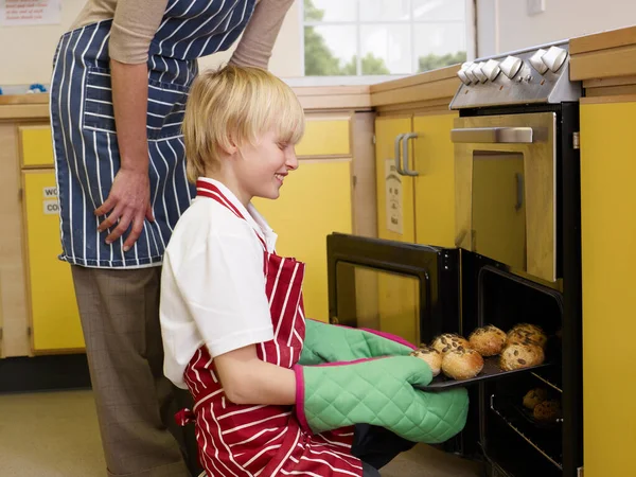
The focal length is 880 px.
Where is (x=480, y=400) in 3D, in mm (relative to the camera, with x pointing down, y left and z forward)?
(325, -327, 1760)

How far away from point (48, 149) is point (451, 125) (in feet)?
4.24

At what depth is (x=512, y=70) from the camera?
148 cm

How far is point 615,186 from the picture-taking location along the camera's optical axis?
1.22 meters

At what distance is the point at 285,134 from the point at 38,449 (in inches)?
53.1

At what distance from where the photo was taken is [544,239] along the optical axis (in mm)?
1364

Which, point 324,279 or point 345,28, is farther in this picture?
point 345,28

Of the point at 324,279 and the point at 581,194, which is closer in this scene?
the point at 581,194

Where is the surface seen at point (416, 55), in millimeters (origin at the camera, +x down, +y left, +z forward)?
(-782, -420, 3744)

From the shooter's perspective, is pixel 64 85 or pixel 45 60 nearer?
pixel 64 85

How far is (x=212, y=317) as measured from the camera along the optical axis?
3.92 ft

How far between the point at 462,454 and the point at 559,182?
0.75m

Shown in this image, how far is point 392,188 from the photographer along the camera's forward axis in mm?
2480

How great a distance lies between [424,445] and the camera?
215 centimetres

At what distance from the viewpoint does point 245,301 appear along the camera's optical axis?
3.91 ft

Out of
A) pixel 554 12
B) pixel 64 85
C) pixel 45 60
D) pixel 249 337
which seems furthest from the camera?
pixel 45 60

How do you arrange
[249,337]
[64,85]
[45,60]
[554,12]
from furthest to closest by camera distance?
[45,60] → [554,12] → [64,85] → [249,337]

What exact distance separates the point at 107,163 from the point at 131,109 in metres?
0.12

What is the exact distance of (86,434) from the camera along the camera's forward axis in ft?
7.73

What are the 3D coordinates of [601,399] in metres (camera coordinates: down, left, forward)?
(0.24, -0.42, 1.30)

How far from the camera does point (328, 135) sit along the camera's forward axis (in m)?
2.68

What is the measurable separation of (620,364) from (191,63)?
3.20 feet

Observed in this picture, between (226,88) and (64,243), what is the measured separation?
0.55 metres
